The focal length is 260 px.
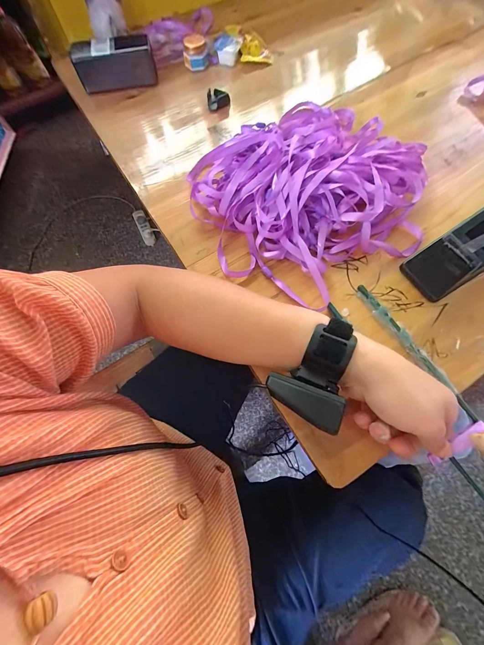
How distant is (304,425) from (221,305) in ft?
0.489

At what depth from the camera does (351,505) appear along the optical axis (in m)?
0.433

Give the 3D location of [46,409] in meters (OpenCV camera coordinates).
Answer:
(-0.149, 0.066, 0.198)

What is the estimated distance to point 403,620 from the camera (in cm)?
67.1

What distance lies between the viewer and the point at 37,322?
0.190 metres

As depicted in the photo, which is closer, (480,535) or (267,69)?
(267,69)

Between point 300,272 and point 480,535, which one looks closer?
point 300,272

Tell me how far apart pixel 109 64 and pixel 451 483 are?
144.3cm

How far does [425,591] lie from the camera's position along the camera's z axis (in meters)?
0.781

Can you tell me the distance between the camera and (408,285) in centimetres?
32.1

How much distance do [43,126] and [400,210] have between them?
218.7 cm

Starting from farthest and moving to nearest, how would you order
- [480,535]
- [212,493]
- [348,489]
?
1. [480,535]
2. [348,489]
3. [212,493]

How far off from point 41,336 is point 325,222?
32.1 cm

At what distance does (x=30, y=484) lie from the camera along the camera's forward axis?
0.509ft

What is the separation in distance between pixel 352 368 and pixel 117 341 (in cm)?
23.5

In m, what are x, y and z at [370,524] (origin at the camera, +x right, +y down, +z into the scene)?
(0.202, 0.318, 0.408)

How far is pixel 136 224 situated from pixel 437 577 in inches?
69.75

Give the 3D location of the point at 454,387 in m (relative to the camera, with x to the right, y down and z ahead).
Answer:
(0.227, 0.069, 0.278)

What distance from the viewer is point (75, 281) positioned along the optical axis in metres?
0.229

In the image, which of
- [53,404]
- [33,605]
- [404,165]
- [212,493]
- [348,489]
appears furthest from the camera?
[348,489]

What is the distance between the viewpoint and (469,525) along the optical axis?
847 millimetres

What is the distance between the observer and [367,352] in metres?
0.209

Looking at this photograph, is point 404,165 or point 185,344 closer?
point 185,344
